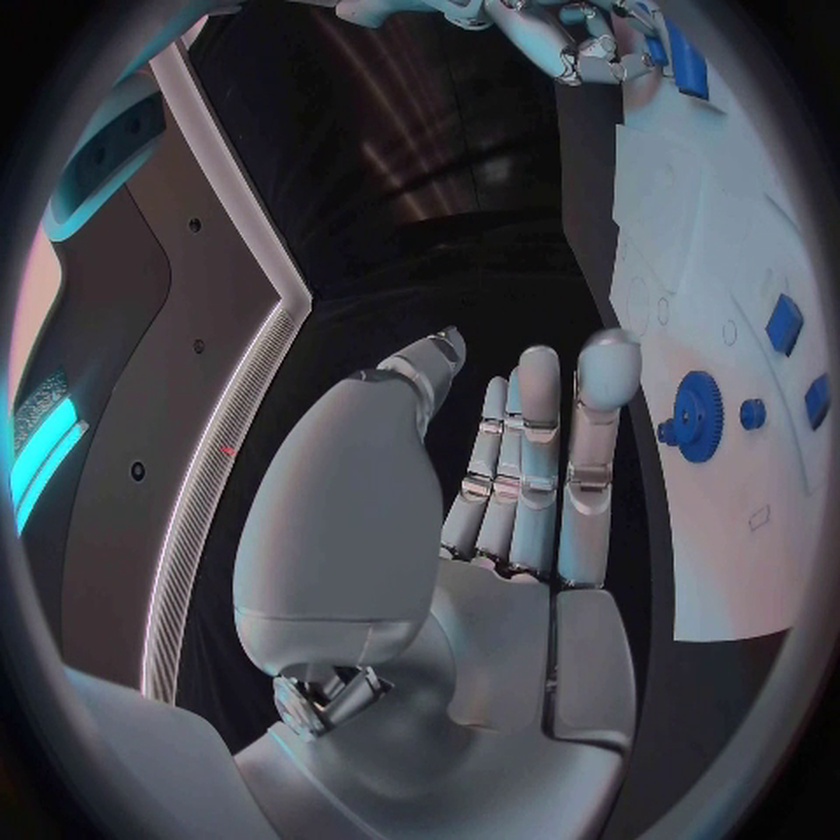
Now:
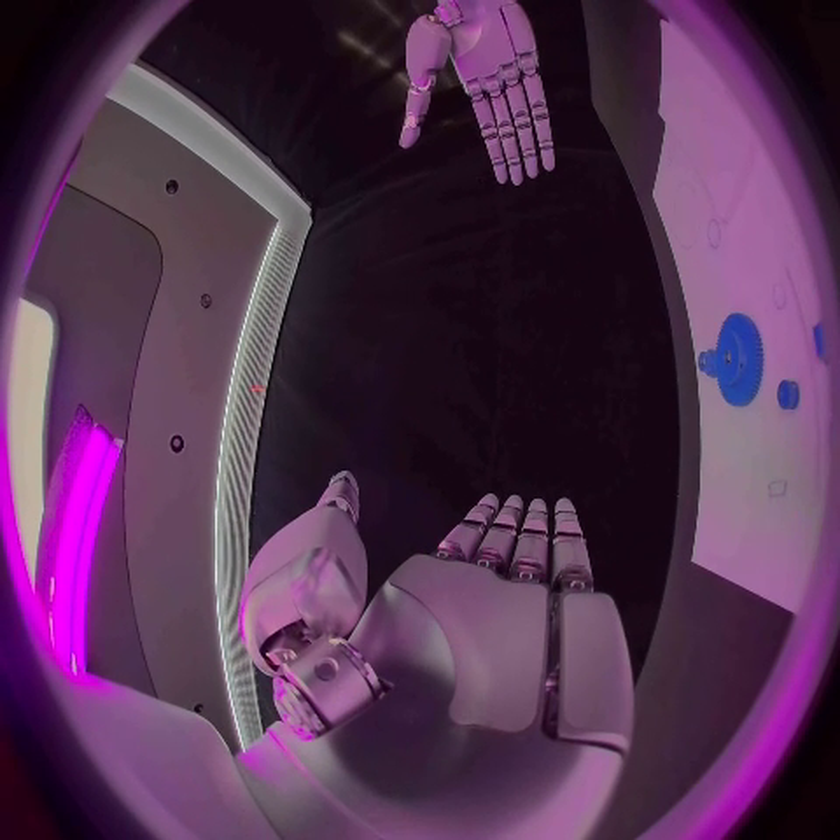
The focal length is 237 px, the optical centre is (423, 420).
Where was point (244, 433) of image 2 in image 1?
[205, 490]
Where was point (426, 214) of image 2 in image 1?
[412, 324]
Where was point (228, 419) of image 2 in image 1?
[193, 470]
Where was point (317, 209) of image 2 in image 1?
[318, 300]
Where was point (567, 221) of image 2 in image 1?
[540, 339]
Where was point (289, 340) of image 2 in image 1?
[268, 414]
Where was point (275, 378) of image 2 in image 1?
[248, 445]
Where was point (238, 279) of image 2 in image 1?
[233, 339]
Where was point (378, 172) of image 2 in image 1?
[377, 280]
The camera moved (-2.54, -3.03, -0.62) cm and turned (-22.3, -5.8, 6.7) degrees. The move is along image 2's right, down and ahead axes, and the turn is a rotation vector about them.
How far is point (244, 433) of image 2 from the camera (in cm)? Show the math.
Same point in image 1: (205, 490)
Lens distortion: too large to triangulate
Estimated depth ≈ 109.5 cm
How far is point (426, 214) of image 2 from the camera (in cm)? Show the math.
Same point in image 1: (412, 324)
Lens distortion: too large to triangulate
Estimated depth ≈ 83.9 cm
